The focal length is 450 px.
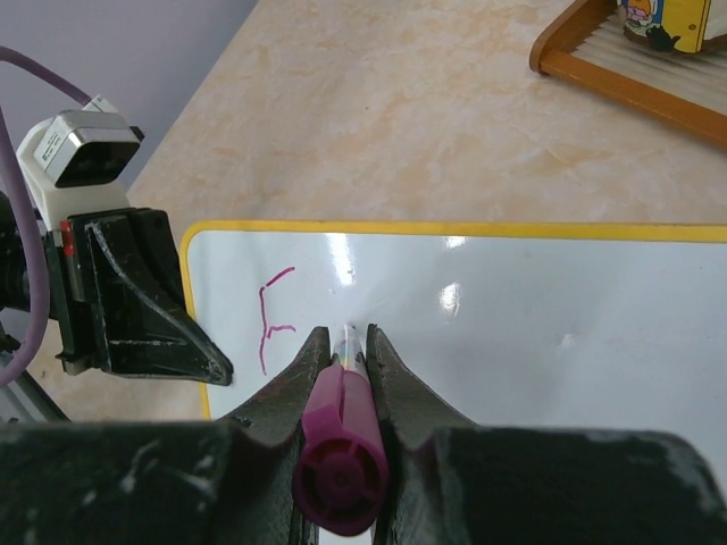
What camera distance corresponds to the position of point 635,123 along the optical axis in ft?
1.209

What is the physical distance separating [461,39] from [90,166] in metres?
0.408

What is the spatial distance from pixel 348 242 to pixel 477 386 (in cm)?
8.9

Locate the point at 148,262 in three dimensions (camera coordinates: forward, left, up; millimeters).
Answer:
(284, 138, 9)

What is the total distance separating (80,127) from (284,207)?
0.882 ft

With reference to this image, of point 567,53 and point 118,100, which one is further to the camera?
point 118,100

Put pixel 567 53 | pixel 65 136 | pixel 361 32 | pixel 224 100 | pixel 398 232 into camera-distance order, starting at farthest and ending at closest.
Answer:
pixel 224 100, pixel 361 32, pixel 567 53, pixel 65 136, pixel 398 232

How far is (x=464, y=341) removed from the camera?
19.7 centimetres

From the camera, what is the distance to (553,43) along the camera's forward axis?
1.305ft

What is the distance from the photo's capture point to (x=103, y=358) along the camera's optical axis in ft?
0.916

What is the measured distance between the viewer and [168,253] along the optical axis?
11.58 inches

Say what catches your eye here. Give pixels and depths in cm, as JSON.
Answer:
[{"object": "magenta cap", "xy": [339, 461], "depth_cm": 6.7}]

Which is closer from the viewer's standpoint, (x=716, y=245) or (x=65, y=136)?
(x=716, y=245)

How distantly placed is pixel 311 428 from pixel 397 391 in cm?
2.3

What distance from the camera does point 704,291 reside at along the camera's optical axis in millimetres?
151

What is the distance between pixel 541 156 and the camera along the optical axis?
0.393 meters

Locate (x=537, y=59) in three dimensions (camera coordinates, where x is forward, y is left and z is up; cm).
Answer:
(39.9, -15.8, 19.6)

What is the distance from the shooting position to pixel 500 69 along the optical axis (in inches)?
17.75
